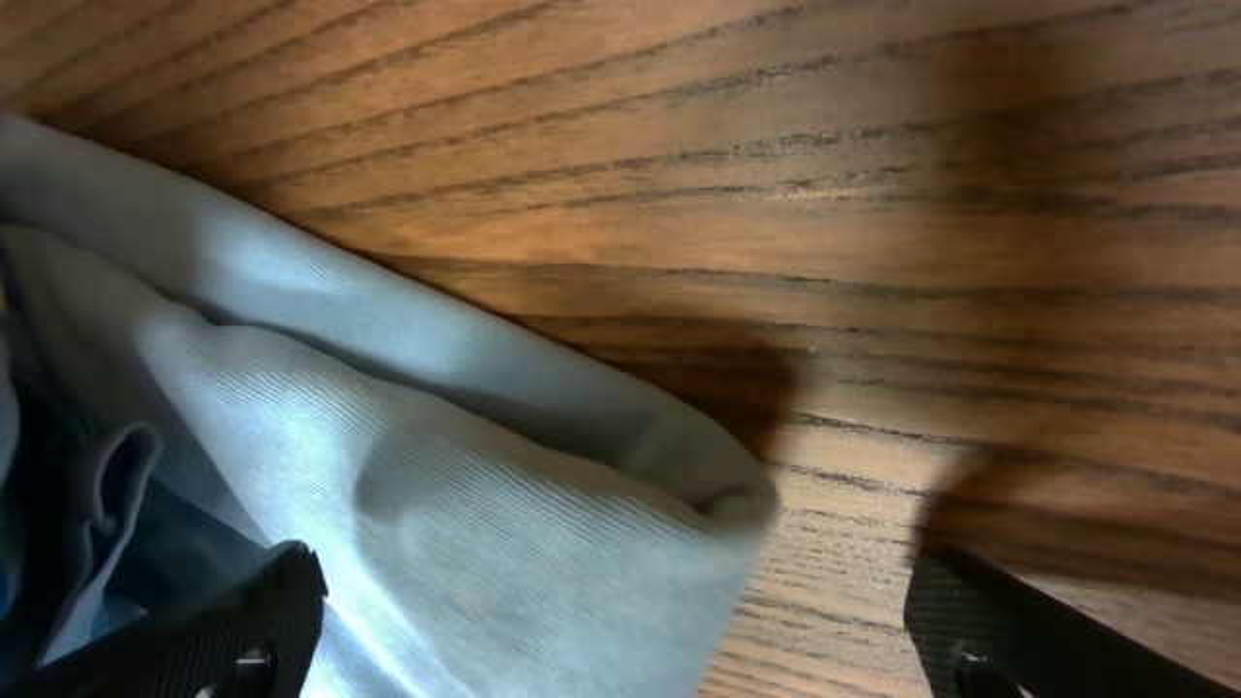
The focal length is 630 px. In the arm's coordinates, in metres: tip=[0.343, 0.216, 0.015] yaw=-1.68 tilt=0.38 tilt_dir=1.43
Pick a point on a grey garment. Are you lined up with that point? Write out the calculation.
Grey garment: pixel (528, 507)
Where the gripper would land: (613, 577)
Gap right in the image: about -0.014 m
Gap up in the image: about 0.009 m
Image right, in the arm's axes = (cos(yaw), sin(yaw)) = (cos(-1.68), sin(-1.68)) = (-0.109, -0.994)
Image up, in the arm's axes = (-sin(yaw), cos(yaw)) = (0.994, -0.109)
Move = gap right * image right + gap up * image up = -0.014 * (-0.109, -0.994) + 0.009 * (0.994, -0.109) = (0.010, 0.013) m
New position = tip + move = (0.343, 0.216) + (0.010, 0.013) = (0.353, 0.229) m
Distance to move = sqrt(0.010^2 + 0.013^2) = 0.016 m
Lined up (within 0.02 m)? 0.016 < 0.02, so yes
